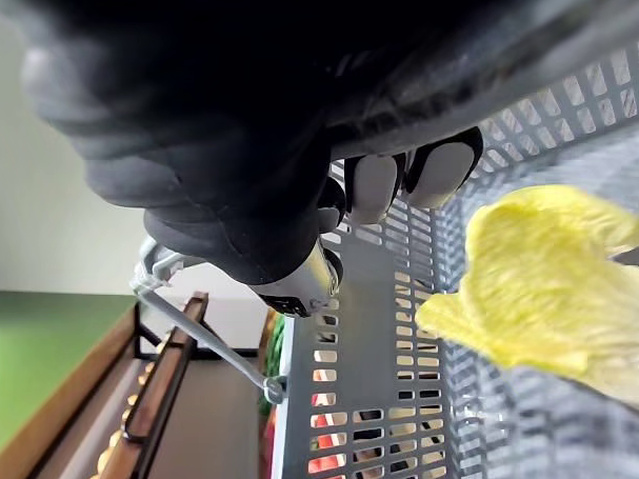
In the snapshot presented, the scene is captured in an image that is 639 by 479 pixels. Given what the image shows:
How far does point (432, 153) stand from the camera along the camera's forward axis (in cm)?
9.1

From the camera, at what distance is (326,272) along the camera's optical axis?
0.394 feet

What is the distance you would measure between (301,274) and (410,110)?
58 mm

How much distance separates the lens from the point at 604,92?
8.20 inches

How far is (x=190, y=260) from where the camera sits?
129 mm

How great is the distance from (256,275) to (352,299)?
0.150m

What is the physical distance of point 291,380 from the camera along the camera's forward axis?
18.9 centimetres

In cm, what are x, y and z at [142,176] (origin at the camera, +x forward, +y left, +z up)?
(5.7, 3.2, 1.1)

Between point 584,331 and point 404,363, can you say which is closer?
point 584,331

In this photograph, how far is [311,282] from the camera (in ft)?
0.361

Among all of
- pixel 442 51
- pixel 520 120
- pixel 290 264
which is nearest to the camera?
pixel 442 51

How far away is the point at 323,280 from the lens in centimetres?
11.8

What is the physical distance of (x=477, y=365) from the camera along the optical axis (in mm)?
266

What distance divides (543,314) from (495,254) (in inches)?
1.56

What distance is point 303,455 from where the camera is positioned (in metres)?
0.180

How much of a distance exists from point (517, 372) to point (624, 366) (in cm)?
8.1

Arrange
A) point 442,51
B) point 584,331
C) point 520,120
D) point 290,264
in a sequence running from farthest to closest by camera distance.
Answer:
point 520,120, point 584,331, point 290,264, point 442,51

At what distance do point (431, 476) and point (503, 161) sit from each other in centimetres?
26.0

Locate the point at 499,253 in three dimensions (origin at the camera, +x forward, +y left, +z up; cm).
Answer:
(18.7, -10.3, -0.8)

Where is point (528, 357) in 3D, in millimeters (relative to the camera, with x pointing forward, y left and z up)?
(175, -115, -65)

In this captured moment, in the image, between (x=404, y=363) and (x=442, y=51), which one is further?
(x=404, y=363)

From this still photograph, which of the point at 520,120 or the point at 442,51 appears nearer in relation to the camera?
the point at 442,51

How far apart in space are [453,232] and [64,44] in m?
0.317
